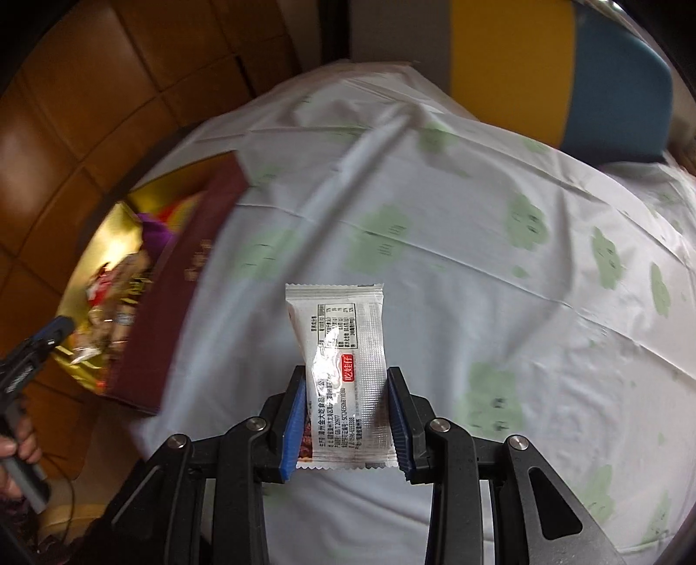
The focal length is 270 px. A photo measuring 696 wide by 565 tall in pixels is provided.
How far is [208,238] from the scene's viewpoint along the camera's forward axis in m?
0.217

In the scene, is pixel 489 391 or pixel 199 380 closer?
pixel 489 391

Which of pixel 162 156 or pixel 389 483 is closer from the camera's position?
pixel 389 483

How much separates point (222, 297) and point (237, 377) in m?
0.070

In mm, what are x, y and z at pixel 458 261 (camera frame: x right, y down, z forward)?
(81, -30, 179)

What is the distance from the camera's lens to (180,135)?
0.568m

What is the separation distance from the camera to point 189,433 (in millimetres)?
153

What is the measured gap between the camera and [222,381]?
0.168 meters

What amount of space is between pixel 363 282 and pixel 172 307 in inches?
5.94

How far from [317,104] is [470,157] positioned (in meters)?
0.290

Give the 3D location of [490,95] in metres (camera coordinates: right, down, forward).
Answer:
(0.434, -0.625, 0.528)

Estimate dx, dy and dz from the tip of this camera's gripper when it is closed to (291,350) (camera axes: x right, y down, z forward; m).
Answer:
(-0.036, -0.006, 0.038)

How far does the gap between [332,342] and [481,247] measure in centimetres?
14.1

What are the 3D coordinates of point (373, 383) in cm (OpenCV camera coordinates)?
(1.2, 3.4, 10.9)

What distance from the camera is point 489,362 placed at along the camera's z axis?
0.144 meters

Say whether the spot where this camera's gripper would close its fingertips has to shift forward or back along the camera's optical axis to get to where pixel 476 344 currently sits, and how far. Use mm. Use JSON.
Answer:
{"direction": "forward", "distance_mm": 22}

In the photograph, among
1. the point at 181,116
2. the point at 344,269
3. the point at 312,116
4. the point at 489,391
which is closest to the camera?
the point at 489,391

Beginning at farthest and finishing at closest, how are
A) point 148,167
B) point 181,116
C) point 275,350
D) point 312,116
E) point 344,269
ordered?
1. point 181,116
2. point 148,167
3. point 312,116
4. point 344,269
5. point 275,350

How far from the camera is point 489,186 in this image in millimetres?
211

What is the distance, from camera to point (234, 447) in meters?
0.064

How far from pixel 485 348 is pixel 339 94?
466mm

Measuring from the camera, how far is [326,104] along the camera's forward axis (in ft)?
1.189

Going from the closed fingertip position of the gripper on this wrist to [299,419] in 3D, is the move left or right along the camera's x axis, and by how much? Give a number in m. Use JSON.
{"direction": "left", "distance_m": 0.019}

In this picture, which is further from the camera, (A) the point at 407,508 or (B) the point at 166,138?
(B) the point at 166,138

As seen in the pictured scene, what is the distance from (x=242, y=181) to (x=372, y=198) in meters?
0.148

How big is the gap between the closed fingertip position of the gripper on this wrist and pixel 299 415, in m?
0.040

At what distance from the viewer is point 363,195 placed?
0.732 feet
